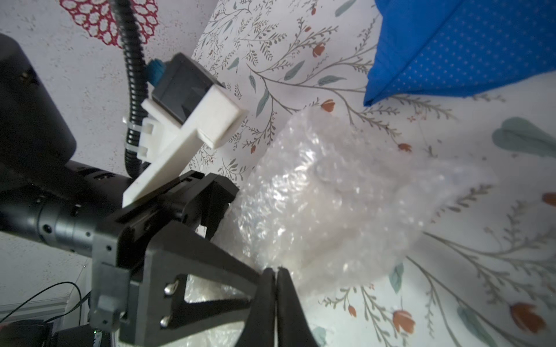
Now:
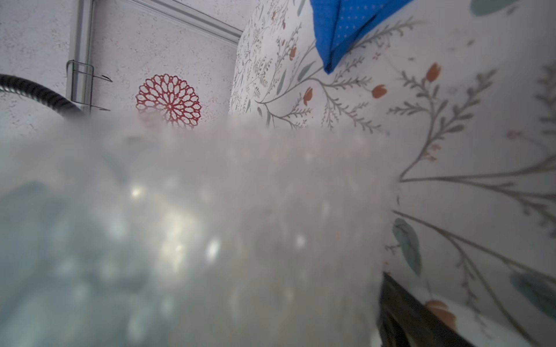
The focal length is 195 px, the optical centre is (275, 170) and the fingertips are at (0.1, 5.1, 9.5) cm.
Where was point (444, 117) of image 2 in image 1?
[450, 197]
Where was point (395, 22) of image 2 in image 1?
[436, 103]
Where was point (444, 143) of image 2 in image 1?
[444, 214]
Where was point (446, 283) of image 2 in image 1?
[415, 302]
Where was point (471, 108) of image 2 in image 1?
[469, 201]
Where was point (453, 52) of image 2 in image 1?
[471, 157]
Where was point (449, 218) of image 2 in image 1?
[432, 265]
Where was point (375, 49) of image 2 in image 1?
[412, 113]
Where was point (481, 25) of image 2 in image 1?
[494, 151]
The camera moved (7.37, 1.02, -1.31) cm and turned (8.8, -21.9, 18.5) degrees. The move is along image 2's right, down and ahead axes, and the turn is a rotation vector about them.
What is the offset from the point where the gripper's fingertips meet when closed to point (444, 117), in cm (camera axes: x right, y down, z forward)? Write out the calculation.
Same point in image 1: (450, 197)
Lens distortion: small
With the camera's turn undone = (450, 197) rotated by (-8.8, 21.9, -18.5) degrees = (682, 141)
Shift in x = 682 - 444 = 238 px
Pixels from centre = 682 - 275 = 407 px
Depth = (focal length * move right - pixels from centre * move ahead) / shift = (195 * 7.37 - 407 * (-1.31)) / 238 = (1437.15 - (-533.17)) / 238 = 1970.32 / 238 = 8.3 cm
Right of the camera ~ 7.2 cm
Down from the camera ~ -2.1 cm
From the fingertips = (right, down, depth) - fingertips = (7.2, -2.1, 8.3) - (0.1, 5.1, 9.5) = (7.1, -7.2, -1.2) cm
Between the fingers? no
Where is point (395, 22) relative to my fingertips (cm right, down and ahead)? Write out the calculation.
Same point in image 1: (436, 103)
Lens distortion: small
With the camera's turn undone = (436, 103) rotated by (-8.8, 21.9, -18.5) degrees = (556, 28)
Shift in x = 556 - 395 = 161 px
Pixels from centre = 556 - 275 = 281 px
Depth = (focal length * move right - pixels from centre * move ahead) / shift = (195 * 7.37 - 281 * (-1.31)) / 161 = (1437.15 - (-368.11)) / 161 = 1805.26 / 161 = 11.2 cm
Right of the camera ~ 6.9 cm
Down from the camera ~ -7.9 cm
From the fingertips = (right, down, depth) - fingertips = (6.9, -7.9, 11.2) - (0.1, 5.1, 9.5) = (6.8, -13.0, 1.7) cm
Between the fingers? no
